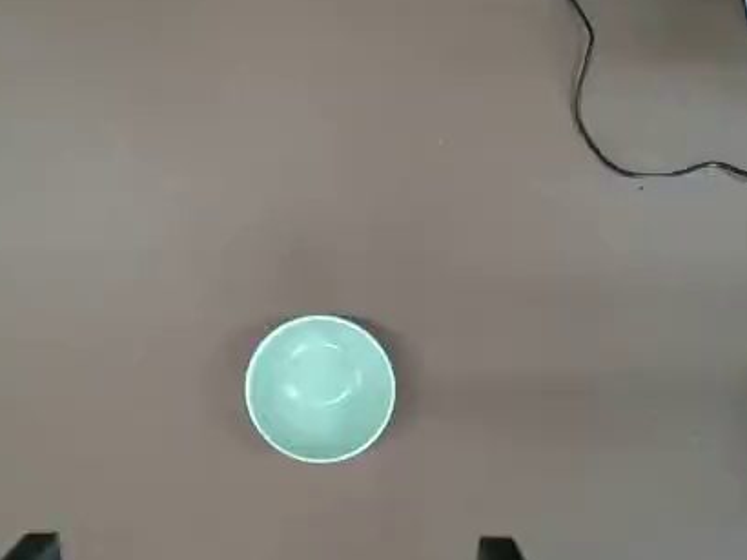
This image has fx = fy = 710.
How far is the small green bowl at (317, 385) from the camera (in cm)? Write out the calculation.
True size ≈ 12.4 cm
Opposite edges: (245, 389), (394, 389)
Size in pixels = 394 - 245 = 149 px
Distance = focal length × true size / size in pixels = 710 × 12.4 / 149 = 59.1 cm
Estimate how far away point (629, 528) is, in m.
0.624
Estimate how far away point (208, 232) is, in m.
0.615
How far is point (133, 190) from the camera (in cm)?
61.4
